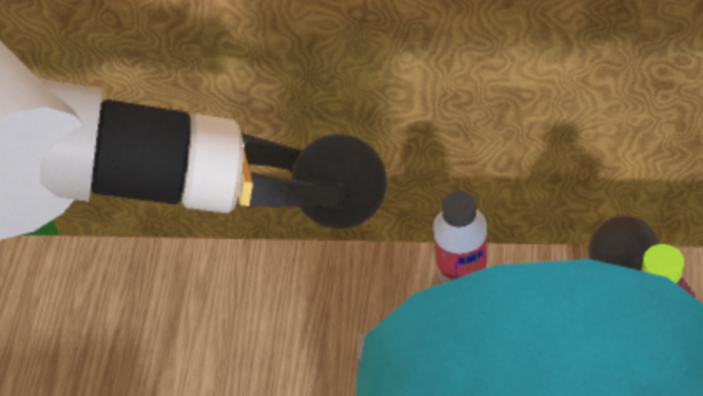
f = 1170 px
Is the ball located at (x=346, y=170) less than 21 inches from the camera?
nope

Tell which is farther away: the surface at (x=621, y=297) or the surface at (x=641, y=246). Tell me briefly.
The surface at (x=641, y=246) lies farther out.

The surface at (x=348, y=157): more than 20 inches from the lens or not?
yep

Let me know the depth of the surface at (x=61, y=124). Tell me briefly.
Around 29.7 inches.

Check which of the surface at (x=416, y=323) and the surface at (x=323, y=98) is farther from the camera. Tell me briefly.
The surface at (x=323, y=98) is further away.

